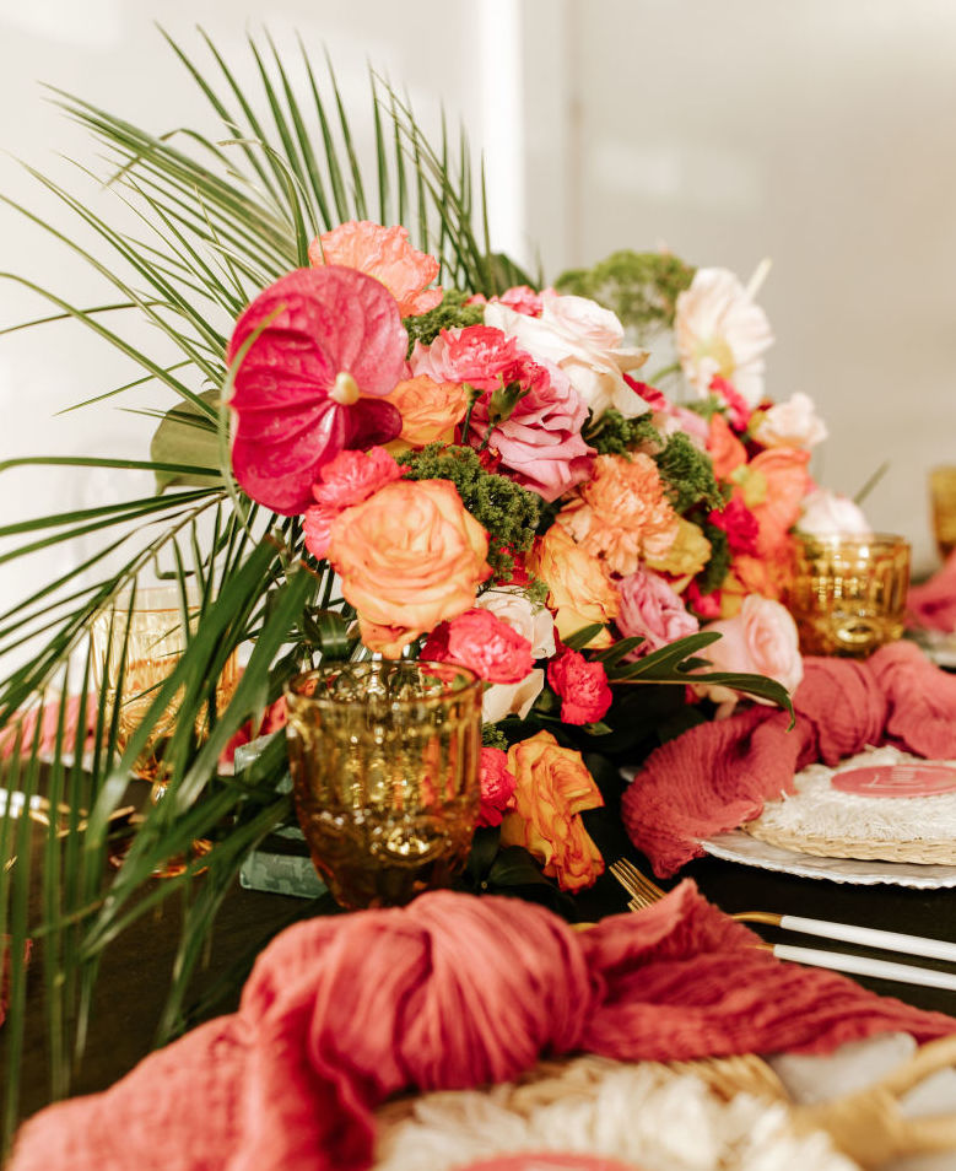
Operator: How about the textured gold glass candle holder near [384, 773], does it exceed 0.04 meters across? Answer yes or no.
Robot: Yes.
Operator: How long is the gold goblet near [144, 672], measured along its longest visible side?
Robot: 0.15 meters.
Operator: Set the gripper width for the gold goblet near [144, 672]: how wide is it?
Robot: 0.07 meters.
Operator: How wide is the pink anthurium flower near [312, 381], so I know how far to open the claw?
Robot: 0.11 meters.
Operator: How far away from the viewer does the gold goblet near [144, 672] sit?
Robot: 0.83 meters.
